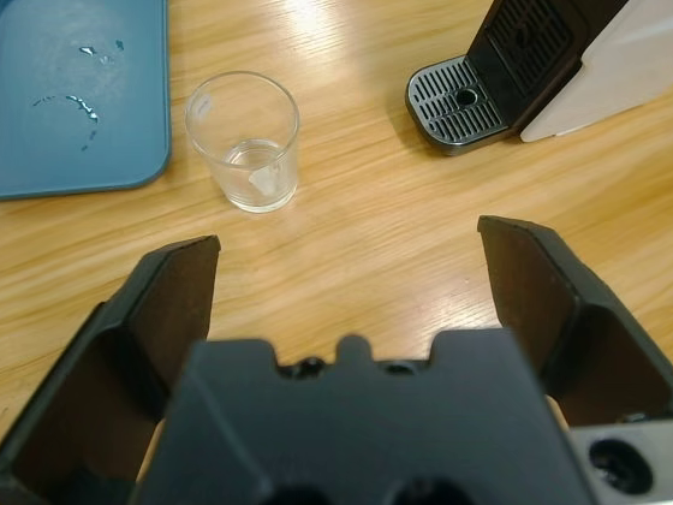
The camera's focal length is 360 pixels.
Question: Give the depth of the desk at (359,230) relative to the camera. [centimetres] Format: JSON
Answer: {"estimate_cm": 30.8}

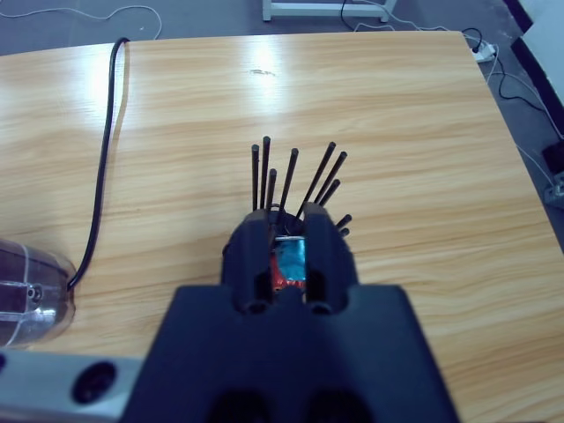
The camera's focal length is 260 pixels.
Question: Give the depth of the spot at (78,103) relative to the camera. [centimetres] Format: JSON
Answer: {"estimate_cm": 35.0}

